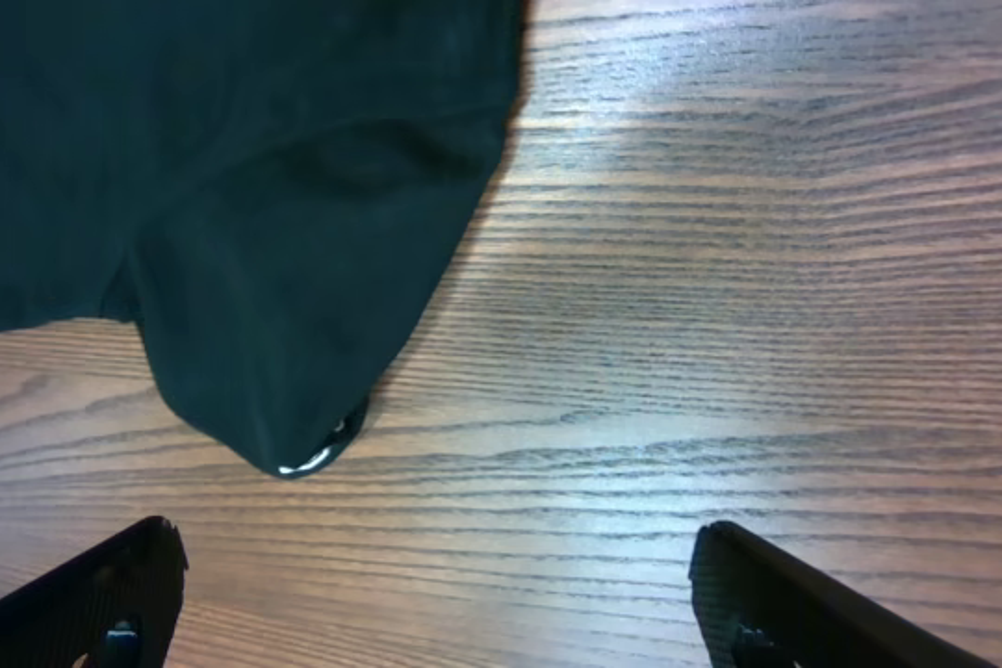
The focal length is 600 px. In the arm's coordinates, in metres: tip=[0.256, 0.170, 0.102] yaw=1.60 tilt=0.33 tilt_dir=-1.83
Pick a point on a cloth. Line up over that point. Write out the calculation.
Cloth: pixel (195, 167)
Spot straight below the gripper: (546, 331)
Gap right in the image: about -0.129 m
Gap up in the image: about 0.050 m
Image right, in the arm's axes = (cos(yaw), sin(yaw)) = (cos(1.60), sin(1.60)) = (-0.029, 1.000)
Image up, in the arm's axes = (-sin(yaw), cos(yaw)) = (-1.000, -0.029)
Move = gap right * image right + gap up * image up = -0.129 * (-0.029, 1.000) + 0.050 * (-1.000, -0.029) = (-0.046, -0.130) m
Target = tip + move = (0.256, 0.170) + (-0.046, -0.130) = (0.210, 0.040) m
Length of the move = sqrt((-0.046)^2 + (-0.130)^2) = 0.138 m
Lined up already (within 0.02 m)? 0.138 >= 0.02, so no
